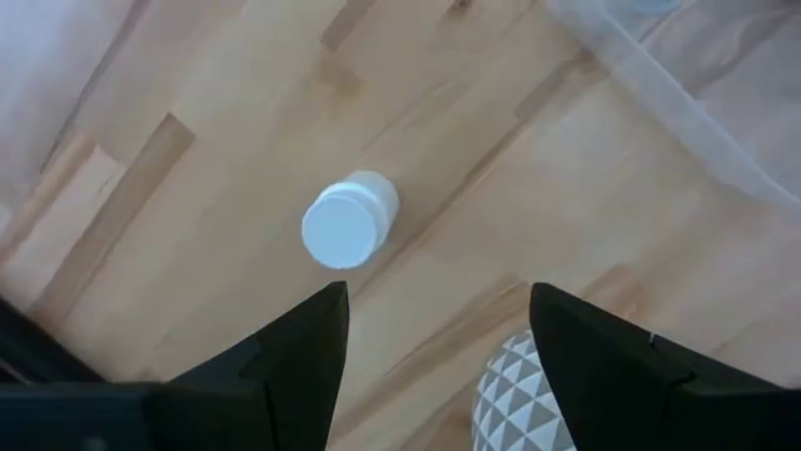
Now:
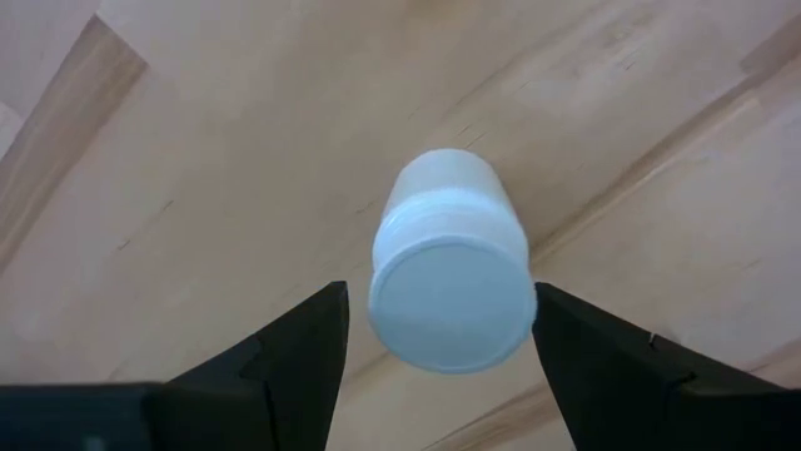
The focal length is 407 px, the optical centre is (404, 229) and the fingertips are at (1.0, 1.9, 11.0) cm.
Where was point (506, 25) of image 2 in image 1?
[388, 99]
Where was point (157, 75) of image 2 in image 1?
[201, 141]
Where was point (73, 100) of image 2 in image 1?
[152, 160]
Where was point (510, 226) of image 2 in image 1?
[382, 205]
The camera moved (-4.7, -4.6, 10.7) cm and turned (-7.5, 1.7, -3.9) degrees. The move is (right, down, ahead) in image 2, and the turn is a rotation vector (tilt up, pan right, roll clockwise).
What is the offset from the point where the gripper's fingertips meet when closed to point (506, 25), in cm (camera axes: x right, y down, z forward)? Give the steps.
Same point in image 1: (388, 99)
Lens distortion: small
Without the rotation = (388, 99) rotated by (7.5, -1.7, 3.9) degrees = (386, 36)
Shift in x = 386 − 506 = -120 px
Pixels from centre = 386 − 404 = -18 px
Depth = (focal length × move right − pixels from centre × move ahead) ÷ shift = (407 × (-4.7) − (-18) × 10.7) ÷ (-120) = (-1912.9 − (-192.6)) ÷ (-120) = -1720.3 ÷ (-120) = 14.3 cm
Right of the camera = (x − centre x) × depth ÷ focal length = (506 − 404) × 14.3 ÷ 407 = 3.6 cm
Down from the camera = (y − centre y) × depth ÷ focal length = (25 − 229) × 14.3 ÷ 407 = -7.2 cm
From the fingertips = (right, down, depth) − fingertips = (3.6, -7.2, 14.3) − (1.0, 1.9, 11.0) = (2.6, -9.1, 3.3) cm
Between the fingers? no
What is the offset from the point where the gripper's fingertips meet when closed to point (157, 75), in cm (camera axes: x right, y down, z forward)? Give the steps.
Same point in image 1: (201, 141)
Lens distortion: small
Without the rotation = (201, 141) rotated by (7.5, -1.7, 3.9) degrees = (186, 66)
Shift in x = 186 − 157 = 29 px
Pixels from centre = 186 − 404 = -218 px
Depth = (focal length × move right − pixels from centre × move ahead) ÷ shift = (407 × (-4.7) − (-218) × 10.7) ÷ 29 = (-1912.9 − (-2332.6)) ÷ 29 = 419.7 ÷ 29 = 14.5 cm
Right of the camera ≈ -8.9 cm
Down from the camera ≈ -5.6 cm
From the fingertips = (right, down, depth) − fingertips = (-8.9, -5.6, 14.5) − (1.0, 1.9, 11.0) = (-9.9, -7.5, 3.5) cm
Between the fingers? no
